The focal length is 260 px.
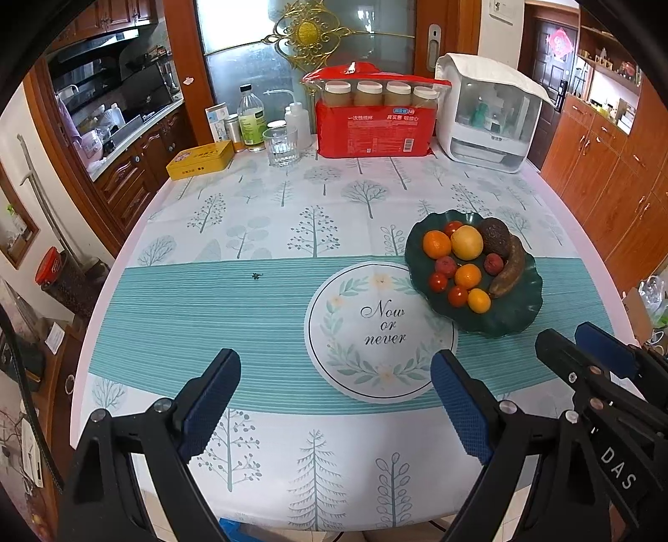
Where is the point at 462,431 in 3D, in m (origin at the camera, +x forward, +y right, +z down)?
(0.072, 0.047, 0.058)

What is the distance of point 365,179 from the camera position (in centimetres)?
52.9

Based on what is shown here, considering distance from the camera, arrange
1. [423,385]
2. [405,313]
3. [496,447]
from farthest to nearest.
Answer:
1. [405,313]
2. [423,385]
3. [496,447]

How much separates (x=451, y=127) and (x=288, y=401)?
655 millimetres

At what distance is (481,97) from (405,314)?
0.558m

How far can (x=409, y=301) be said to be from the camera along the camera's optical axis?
345 millimetres

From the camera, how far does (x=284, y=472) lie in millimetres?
215

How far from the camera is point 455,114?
1.596ft

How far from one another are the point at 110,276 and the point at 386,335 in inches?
21.80

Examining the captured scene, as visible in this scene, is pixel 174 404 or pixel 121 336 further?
pixel 121 336

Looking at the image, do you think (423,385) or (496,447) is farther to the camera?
(423,385)

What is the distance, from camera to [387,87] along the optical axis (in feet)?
1.481

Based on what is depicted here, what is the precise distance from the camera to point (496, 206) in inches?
18.70

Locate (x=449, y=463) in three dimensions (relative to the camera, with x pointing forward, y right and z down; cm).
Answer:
(21.0, 13.2, 21.6)

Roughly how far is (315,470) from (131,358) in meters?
0.317

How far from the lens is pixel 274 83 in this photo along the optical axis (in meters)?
0.598

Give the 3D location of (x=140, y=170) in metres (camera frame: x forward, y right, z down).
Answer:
(1.211, -1.226, -0.655)

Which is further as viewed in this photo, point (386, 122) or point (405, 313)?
point (386, 122)

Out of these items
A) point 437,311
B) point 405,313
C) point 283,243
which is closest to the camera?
point 437,311

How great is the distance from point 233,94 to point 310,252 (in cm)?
60.9

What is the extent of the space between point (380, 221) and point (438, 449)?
0.367 m

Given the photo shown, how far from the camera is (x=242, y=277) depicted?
0.381 m

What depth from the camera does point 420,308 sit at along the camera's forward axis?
1.104ft
